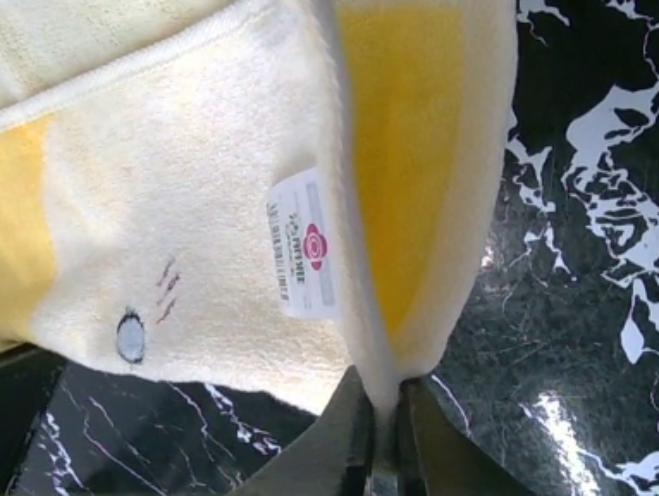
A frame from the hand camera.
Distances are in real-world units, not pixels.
The estimated distance from point (262, 24) to point (517, 235) is 0.09m.
Between point (498, 169) and point (105, 166), the distance is 0.13m.
Between point (498, 169) and point (398, 372), the object deeper in the scene is point (498, 169).
For point (105, 166) versus point (517, 235), the deeper object is point (105, 166).
